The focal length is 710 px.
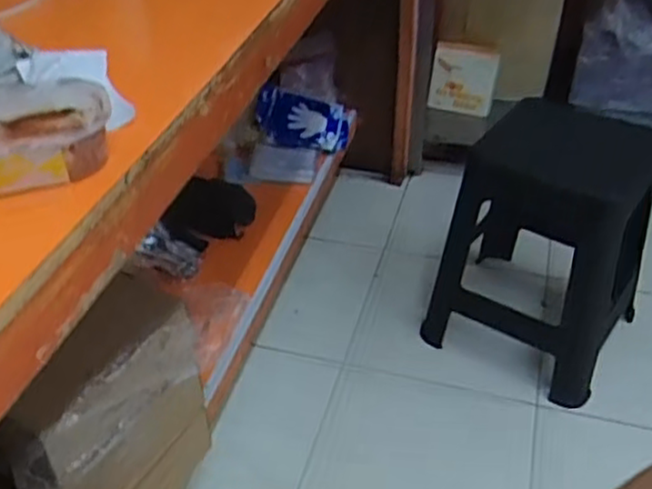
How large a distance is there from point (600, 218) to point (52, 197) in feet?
3.31

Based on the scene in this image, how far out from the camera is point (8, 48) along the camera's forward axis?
695 millimetres

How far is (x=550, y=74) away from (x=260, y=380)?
4.348ft

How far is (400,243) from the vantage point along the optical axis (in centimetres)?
178.2

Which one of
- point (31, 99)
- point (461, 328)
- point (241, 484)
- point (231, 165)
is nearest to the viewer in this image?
point (31, 99)

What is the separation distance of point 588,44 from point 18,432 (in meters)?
1.54

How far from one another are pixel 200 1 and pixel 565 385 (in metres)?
0.96

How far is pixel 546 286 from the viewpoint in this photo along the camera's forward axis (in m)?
1.67

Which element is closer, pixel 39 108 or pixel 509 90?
pixel 39 108

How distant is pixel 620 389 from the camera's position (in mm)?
1407

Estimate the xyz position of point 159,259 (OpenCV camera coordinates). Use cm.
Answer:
(-32.1, 2.9, 136.8)

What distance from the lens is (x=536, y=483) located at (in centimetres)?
140.2

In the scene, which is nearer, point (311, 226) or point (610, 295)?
point (610, 295)

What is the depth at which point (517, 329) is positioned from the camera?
1.37 metres

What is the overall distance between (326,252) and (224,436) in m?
0.56

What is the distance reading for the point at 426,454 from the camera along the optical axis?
1.41 m

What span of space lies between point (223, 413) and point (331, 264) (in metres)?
0.48

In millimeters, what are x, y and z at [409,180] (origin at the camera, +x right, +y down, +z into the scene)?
(222, -171, 1913)

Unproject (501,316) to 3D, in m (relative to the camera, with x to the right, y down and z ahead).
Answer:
(0.339, 0.140, 1.396)

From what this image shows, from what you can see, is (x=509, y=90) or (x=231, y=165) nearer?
(x=231, y=165)

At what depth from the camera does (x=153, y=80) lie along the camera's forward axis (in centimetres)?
137.1

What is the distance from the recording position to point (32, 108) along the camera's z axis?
584mm

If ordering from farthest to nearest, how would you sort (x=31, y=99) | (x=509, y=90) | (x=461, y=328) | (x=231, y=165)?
(x=509, y=90) > (x=231, y=165) > (x=461, y=328) > (x=31, y=99)
